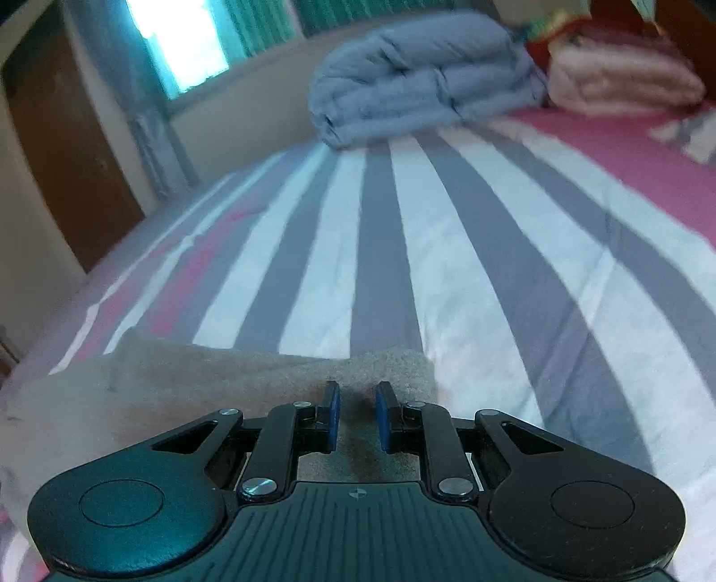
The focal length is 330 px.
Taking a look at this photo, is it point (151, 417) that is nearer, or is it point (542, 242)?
point (151, 417)

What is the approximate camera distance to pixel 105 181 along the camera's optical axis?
144.8cm

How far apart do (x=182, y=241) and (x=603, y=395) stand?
64.3 centimetres

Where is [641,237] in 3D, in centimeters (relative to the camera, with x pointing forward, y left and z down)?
(19.1, -22.2, -5.8)

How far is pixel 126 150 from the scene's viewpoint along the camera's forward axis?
137.4cm

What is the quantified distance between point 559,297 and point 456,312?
6.7 cm

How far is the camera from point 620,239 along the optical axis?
19.8 cm

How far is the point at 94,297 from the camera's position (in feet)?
1.766

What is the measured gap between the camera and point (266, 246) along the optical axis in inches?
14.73

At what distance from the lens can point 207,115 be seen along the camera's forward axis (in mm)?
1332

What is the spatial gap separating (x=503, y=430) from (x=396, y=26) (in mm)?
786

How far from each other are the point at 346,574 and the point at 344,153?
2.325 feet

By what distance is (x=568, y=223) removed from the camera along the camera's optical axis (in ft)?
0.766

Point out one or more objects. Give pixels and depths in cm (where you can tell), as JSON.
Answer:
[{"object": "pants", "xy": [224, 385]}, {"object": "rolled blue-grey duvet", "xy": [425, 72], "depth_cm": 57.9}, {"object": "striped bedsheet", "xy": [492, 251], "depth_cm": 23.5}]

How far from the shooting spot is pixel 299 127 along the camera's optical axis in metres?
1.392

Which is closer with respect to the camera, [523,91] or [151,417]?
[151,417]

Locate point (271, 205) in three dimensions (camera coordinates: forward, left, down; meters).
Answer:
(0.500, 0.142, -0.165)

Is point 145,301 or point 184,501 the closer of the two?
point 184,501
